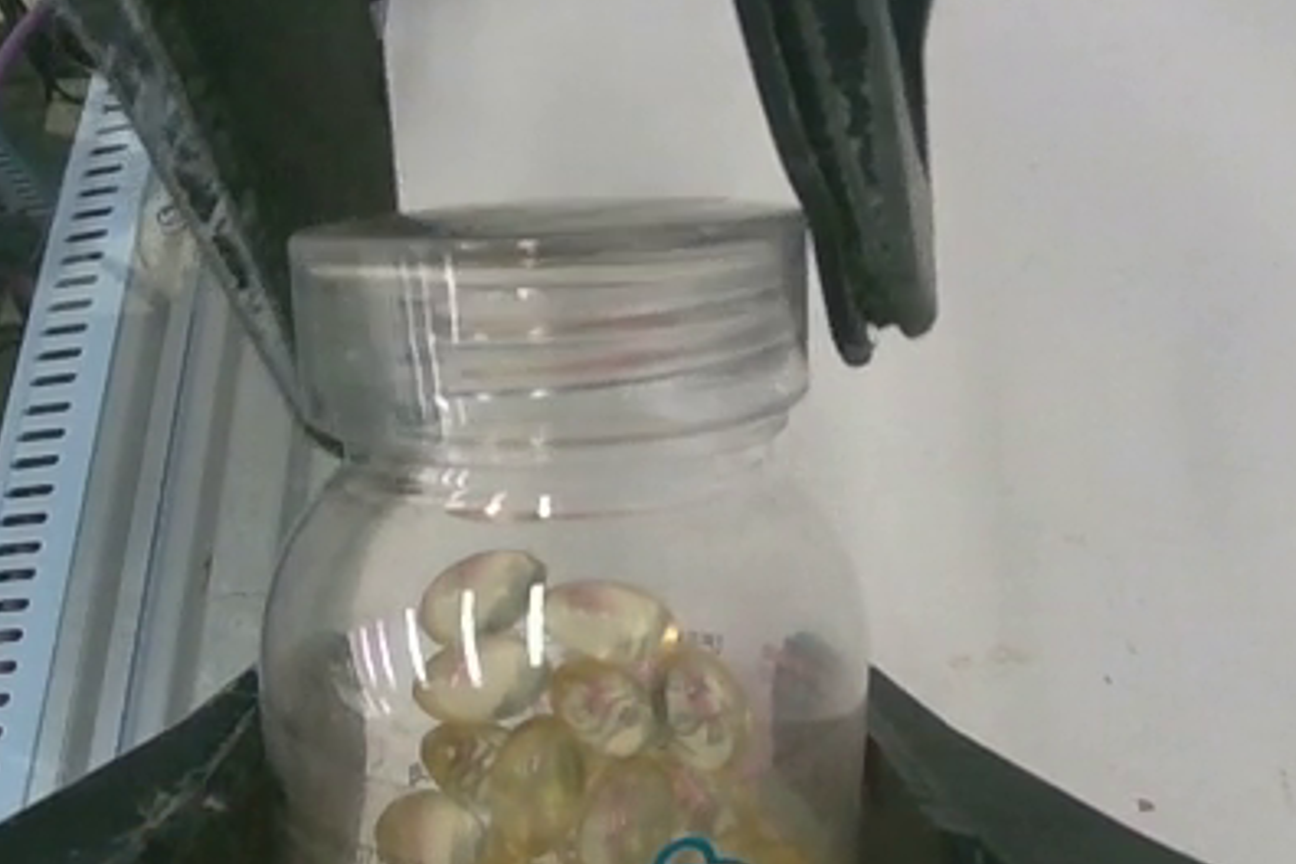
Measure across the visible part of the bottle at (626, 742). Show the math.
Physical size ≈ 4.7 cm
Endpoints: (270, 742), (862, 742)
Size in pixels = 862 − 270 = 592 px
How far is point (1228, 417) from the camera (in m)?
0.380
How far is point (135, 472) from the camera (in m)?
0.430
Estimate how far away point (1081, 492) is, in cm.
37.5
